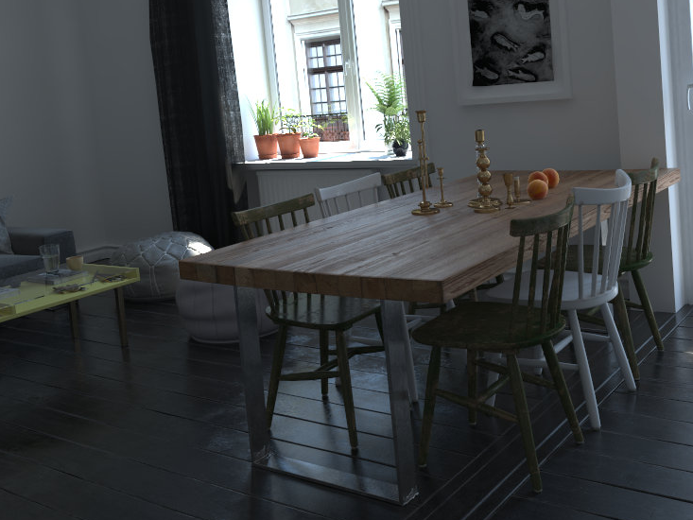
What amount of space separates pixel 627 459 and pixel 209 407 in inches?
65.0

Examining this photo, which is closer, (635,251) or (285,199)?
(635,251)

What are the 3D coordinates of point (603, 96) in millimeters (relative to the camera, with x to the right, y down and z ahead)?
(1337, -843, 4218)

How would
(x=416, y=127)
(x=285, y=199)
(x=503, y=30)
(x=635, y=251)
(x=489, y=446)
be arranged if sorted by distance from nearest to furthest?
(x=489, y=446), (x=635, y=251), (x=503, y=30), (x=416, y=127), (x=285, y=199)

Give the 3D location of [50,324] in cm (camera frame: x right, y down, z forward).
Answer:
(-174, 37, 506)

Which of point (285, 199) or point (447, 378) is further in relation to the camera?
point (285, 199)

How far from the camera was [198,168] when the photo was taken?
5.95 meters

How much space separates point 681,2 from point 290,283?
2584 millimetres

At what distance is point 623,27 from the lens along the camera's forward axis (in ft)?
12.7

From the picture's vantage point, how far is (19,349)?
4604 millimetres

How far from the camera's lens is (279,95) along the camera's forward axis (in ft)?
20.3

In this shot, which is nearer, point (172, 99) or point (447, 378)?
point (447, 378)

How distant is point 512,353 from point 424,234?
532 millimetres

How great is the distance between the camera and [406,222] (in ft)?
10.3

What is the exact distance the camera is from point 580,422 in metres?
2.98

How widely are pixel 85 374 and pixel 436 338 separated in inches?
83.3

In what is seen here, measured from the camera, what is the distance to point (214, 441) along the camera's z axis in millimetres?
3164

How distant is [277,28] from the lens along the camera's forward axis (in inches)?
239

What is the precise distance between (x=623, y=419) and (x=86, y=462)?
6.22 feet

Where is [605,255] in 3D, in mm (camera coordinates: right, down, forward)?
(898, -15, 2879)

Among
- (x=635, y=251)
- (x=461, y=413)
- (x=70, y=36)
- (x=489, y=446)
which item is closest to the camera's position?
(x=489, y=446)

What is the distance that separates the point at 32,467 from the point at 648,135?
3000 mm

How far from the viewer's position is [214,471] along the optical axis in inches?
115
